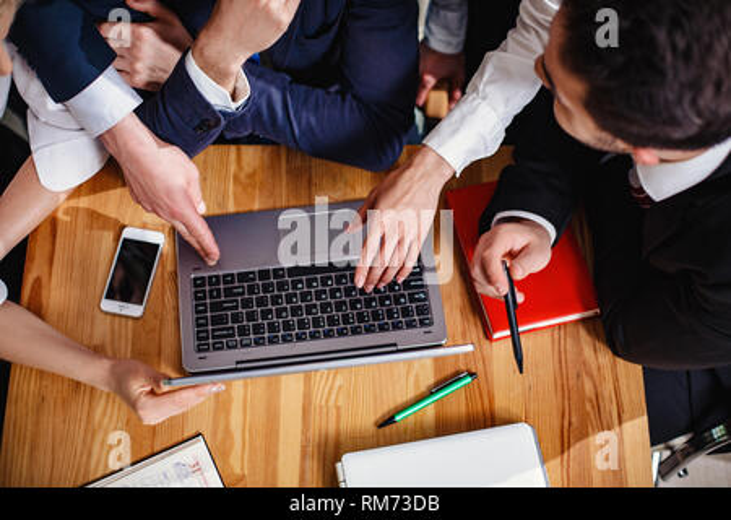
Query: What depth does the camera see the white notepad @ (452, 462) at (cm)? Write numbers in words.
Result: Ninety-four centimetres.
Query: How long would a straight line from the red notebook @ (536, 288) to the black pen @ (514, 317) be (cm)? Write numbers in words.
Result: Seven centimetres.
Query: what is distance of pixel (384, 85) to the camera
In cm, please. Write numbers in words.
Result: One hundred eight centimetres.
